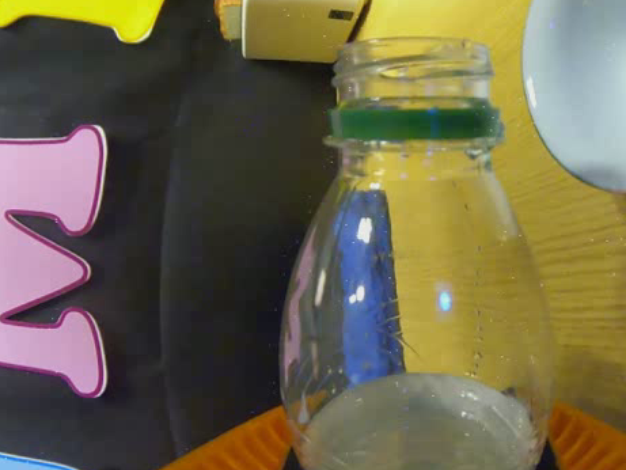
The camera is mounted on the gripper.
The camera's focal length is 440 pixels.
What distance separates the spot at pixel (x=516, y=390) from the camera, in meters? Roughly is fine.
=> approximately 0.07 meters
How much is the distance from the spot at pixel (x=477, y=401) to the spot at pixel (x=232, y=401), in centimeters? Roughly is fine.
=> approximately 49 centimeters
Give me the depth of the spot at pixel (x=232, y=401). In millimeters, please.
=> approximately 504 millimeters
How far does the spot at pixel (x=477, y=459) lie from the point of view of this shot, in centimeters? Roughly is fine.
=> approximately 7 centimeters
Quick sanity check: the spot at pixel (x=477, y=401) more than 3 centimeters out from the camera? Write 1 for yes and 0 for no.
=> 1
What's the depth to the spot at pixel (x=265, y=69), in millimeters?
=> approximately 624 millimeters
